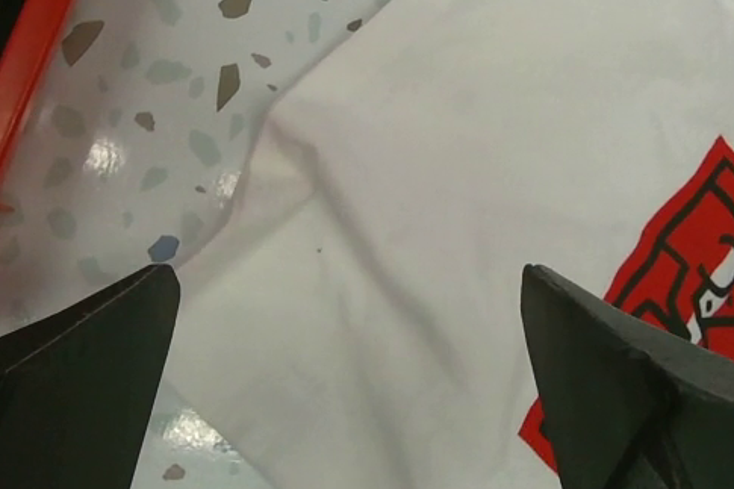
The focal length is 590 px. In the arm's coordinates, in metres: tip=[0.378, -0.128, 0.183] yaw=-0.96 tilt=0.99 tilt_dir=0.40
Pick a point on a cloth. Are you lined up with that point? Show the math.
Cloth: at (536, 100)
Where the gripper would land, going straight down: (263, 262)
Error right in the picture: about 0.168 m
Error up in the picture: about 0.099 m
Picture right, in the arm's axes = (cos(yaw), sin(yaw)) = (cos(-0.96), sin(-0.96)) = (0.574, -0.819)
Picture up, in the arm's axes = (-sin(yaw), cos(yaw)) = (0.819, 0.574)
Move = error right * picture right + error up * picture up = 0.168 * (0.574, -0.819) + 0.099 * (0.819, 0.574) = (0.178, -0.081) m
Target = tip + move = (0.378, -0.128) + (0.178, -0.081) = (0.556, -0.209) m
Length of the move = sqrt(0.178^2 + (-0.081)^2) = 0.196 m
Lined up (within 0.02 m)? 0.196 >= 0.02, so no
